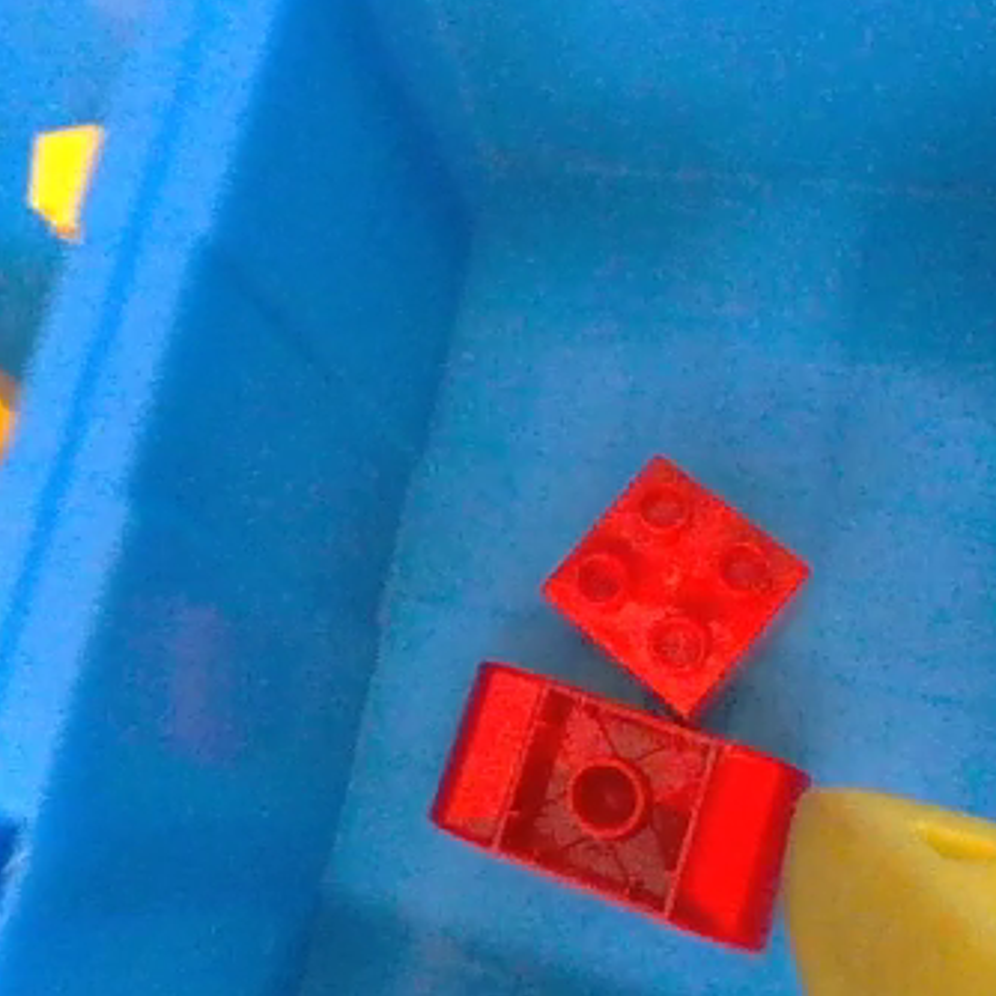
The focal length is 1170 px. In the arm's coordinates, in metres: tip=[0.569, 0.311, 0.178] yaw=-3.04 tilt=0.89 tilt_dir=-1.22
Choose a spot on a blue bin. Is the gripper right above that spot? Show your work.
Blue bin: pixel (776, 99)
Going straight down, the gripper lands at: (567, 887)
Error right in the image ≈ 0.054 m
Error up in the image ≈ 0.132 m
Image right, in the arm's axes = (cos(yaw), sin(yaw)) = (cos(-3.04), sin(-3.04)) = (-0.995, -0.101)
Image up, in the arm's axes = (-sin(yaw), cos(yaw)) = (0.101, -0.995)
Move = error right × image right + error up × image up = 0.054 × (-0.995, -0.101) + 0.132 × (0.101, -0.995) = (-0.040, -0.137) m
Target = tip + move = (0.569, 0.311) + (-0.040, -0.137) = (0.529, 0.174) m
Distance to move = √((-0.040)² + (-0.137)²) = 0.143 m
Lined up (within 0.02 m)? 0.143 ≥ 0.02, so no
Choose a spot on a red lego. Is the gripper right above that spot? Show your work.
Red lego: pixel (657, 815)
Going straight down, the gripper lands at: (567, 887)
Error right in the image ≈ 0.016 m
Error up in the image ≈ 0.010 m
Image right, in the arm's axes = (cos(yaw), sin(yaw)) = (cos(-3.04), sin(-3.04)) = (-0.995, -0.101)
Image up, in the arm's axes = (-sin(yaw), cos(yaw)) = (0.101, -0.995)
Move = error right × image right + error up × image up = 0.016 × (-0.995, -0.101) + 0.010 × (0.101, -0.995) = (-0.015, -0.012) m
Target = tip + move = (0.569, 0.311) + (-0.015, -0.012) = (0.554, 0.299) m
Distance to move = √((-0.015)² + (-0.012)²) = 0.019 m
Lined up (within 0.02 m)? 0.019 < 0.02, so yes
